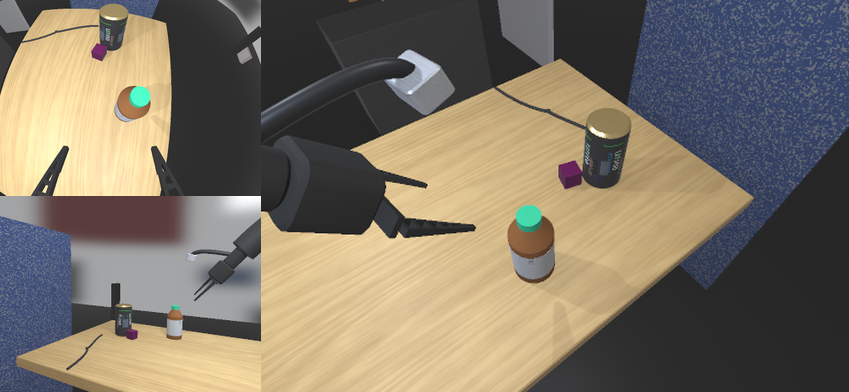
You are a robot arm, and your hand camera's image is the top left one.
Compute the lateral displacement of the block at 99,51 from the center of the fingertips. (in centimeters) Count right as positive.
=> -4.0
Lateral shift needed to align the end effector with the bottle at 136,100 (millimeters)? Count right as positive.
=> +35
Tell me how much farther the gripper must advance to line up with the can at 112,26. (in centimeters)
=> 20.0
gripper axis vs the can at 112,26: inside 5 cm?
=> No
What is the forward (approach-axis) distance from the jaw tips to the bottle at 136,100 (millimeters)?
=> 74
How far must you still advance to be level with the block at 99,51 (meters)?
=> 0.235
